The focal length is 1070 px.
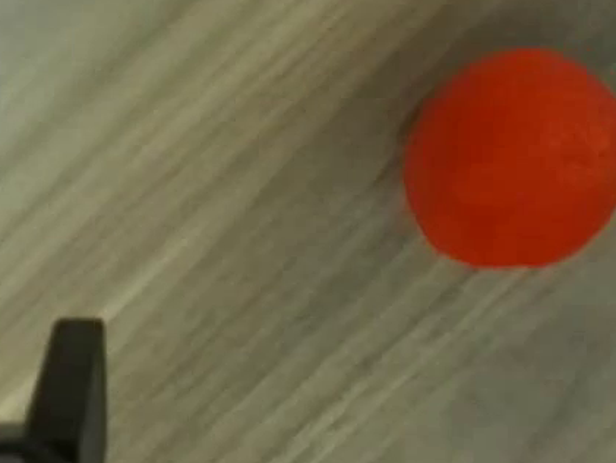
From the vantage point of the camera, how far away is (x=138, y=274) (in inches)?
10.03

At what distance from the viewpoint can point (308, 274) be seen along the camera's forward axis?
0.845 feet

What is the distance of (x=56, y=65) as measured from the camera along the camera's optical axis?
23.3cm

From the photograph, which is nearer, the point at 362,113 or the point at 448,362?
the point at 362,113

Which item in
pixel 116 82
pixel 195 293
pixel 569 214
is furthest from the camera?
pixel 195 293

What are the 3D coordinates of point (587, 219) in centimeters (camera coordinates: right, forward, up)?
(5.3, 21.3, 0.2)

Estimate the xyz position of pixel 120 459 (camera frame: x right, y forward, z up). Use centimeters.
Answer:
(-4.9, 27.6, -5.9)

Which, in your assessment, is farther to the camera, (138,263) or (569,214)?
(138,263)

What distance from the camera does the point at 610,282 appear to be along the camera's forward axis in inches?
10.38

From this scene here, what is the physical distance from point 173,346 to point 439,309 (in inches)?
2.57

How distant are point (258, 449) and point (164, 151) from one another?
0.276ft

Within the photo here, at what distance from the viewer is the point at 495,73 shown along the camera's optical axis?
214 millimetres

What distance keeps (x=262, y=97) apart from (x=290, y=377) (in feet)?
0.24

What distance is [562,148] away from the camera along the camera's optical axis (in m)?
0.20

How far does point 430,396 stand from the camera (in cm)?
27.4

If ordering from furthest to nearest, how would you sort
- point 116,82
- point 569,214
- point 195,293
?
point 195,293 > point 116,82 > point 569,214

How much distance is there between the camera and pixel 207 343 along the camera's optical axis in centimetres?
26.3

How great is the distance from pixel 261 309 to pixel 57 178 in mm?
58

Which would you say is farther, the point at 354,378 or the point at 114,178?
the point at 354,378

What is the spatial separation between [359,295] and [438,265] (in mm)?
20

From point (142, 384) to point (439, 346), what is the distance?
74 mm

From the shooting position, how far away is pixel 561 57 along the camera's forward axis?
240mm

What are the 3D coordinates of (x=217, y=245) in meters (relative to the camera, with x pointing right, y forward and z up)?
(-0.022, 0.253, -0.003)
